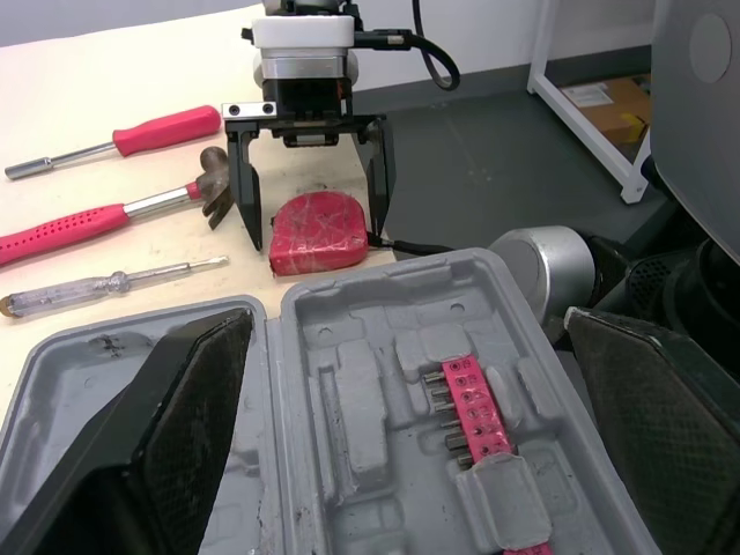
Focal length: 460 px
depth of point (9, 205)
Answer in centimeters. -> Maybe 33.4 centimeters.
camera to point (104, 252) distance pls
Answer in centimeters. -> 29.5 centimeters, roughly.
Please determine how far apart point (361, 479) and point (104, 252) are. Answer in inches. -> Looks like 9.0 inches.
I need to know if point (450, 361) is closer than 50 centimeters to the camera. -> yes
